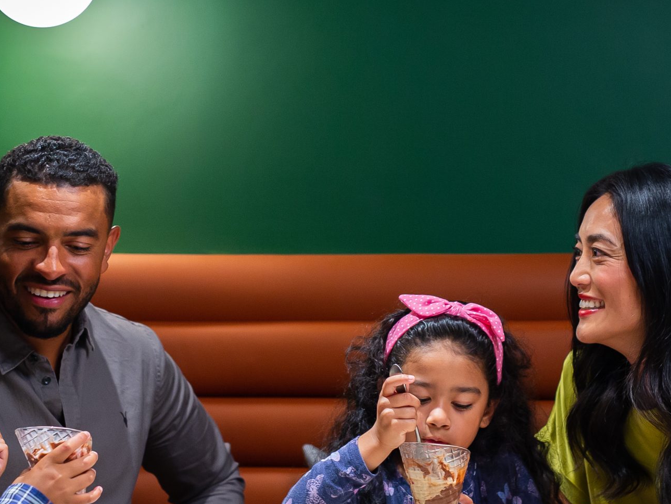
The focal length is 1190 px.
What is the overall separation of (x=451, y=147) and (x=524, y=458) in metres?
1.29

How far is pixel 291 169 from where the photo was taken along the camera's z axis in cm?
385

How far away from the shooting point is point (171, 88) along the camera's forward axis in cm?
392

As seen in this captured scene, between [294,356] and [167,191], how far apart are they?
0.84 m

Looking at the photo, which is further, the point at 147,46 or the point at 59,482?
the point at 147,46

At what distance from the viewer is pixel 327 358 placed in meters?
3.37

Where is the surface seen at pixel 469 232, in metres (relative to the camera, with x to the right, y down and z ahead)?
(0.42, -0.06, 3.73)

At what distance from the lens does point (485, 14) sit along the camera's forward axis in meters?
3.76

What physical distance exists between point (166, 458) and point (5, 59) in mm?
1659

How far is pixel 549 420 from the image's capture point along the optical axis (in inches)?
113

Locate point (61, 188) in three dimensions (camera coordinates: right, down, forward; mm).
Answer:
(-654, -150, 2839)

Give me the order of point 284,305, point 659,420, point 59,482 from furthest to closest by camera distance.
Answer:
point 284,305, point 659,420, point 59,482

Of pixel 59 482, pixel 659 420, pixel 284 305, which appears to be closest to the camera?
pixel 59 482

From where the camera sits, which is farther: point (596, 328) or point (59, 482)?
point (596, 328)

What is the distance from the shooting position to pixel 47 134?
401 cm

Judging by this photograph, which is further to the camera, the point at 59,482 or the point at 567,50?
the point at 567,50

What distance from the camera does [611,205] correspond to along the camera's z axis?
265 cm

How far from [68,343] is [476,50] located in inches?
64.4

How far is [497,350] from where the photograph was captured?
2838mm

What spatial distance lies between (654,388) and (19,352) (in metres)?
1.43

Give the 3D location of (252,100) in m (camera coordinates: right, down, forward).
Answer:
(-0.27, -0.49, 3.88)

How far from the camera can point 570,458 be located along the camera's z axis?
2.73 m

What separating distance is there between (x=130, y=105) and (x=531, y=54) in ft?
4.27
